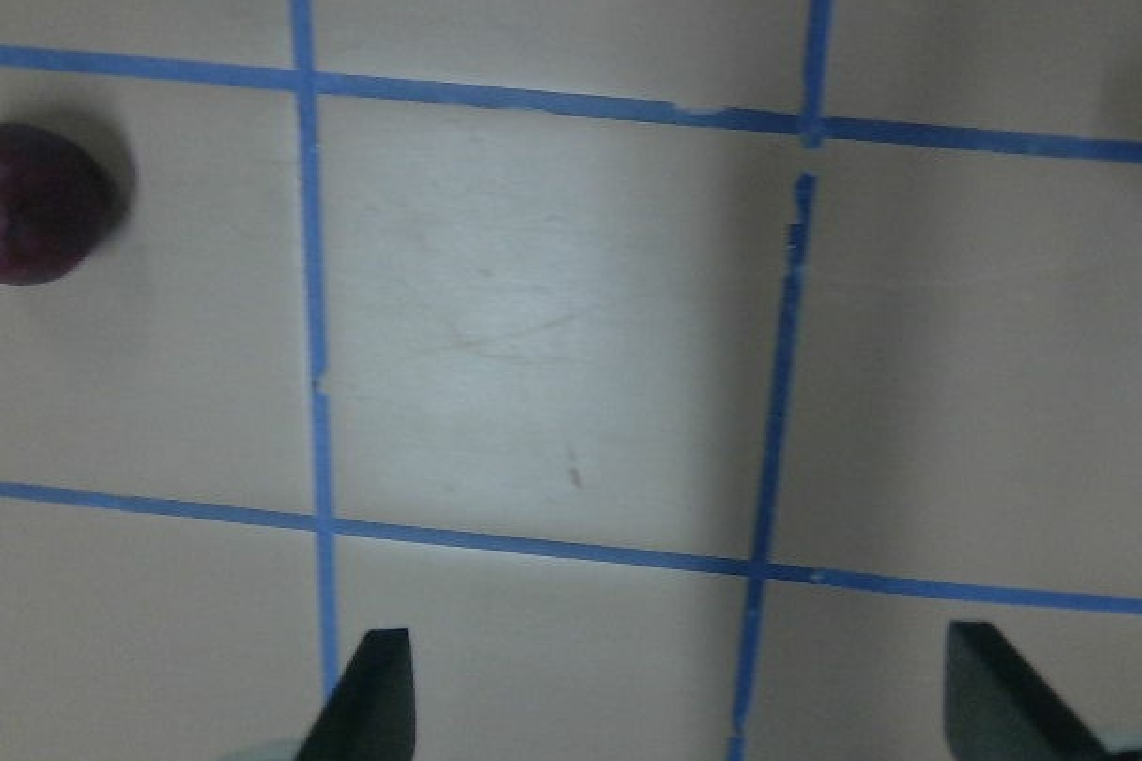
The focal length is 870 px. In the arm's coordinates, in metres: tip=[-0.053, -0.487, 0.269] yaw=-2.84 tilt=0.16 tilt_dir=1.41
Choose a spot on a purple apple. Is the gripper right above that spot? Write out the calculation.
Purple apple: pixel (51, 203)
Going straight down, the gripper lands at: (674, 299)
Gap right in the picture ≈ -0.279 m
Gap up in the picture ≈ 0.059 m
Picture right, in the arm's axes = (cos(yaw), sin(yaw)) = (cos(-2.84), sin(-2.84)) = (-0.955, -0.297)
Picture up, in the arm's axes = (-sin(yaw), cos(yaw)) = (0.297, -0.955)
Move = gap right * picture right + gap up * picture up = -0.279 * (-0.955, -0.297) + 0.059 * (0.297, -0.955) = (0.284, 0.027) m
New position = tip + move = (-0.053, -0.487) + (0.284, 0.027) = (0.231, -0.460) m
Distance to move = sqrt(0.284^2 + 0.027^2) = 0.285 m
Lined up (within 0.02 m)? 0.285 >= 0.02, so no
